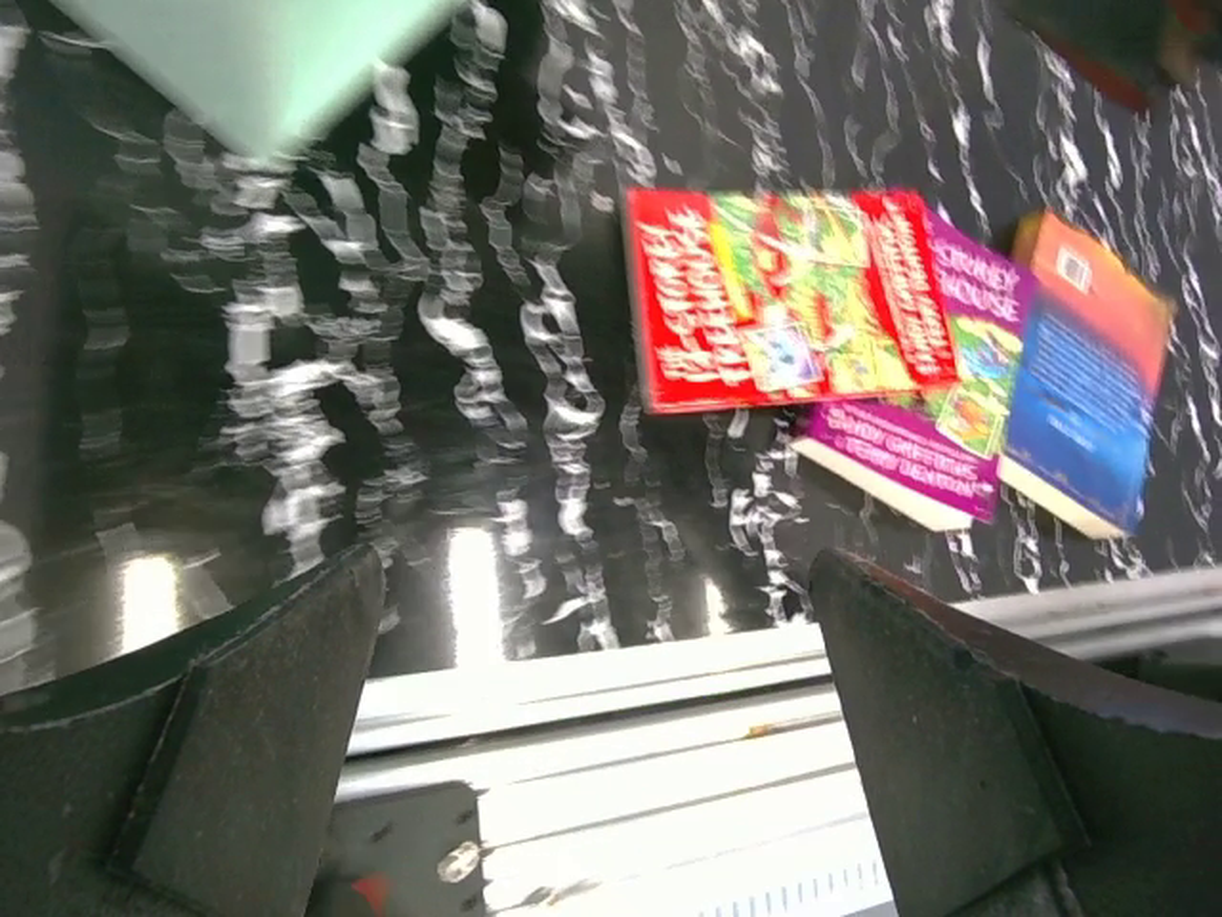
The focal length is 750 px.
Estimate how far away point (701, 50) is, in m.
0.48
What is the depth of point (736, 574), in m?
0.44
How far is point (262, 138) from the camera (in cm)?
36.5
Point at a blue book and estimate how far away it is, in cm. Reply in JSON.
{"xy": [1096, 333], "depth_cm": 55.7}
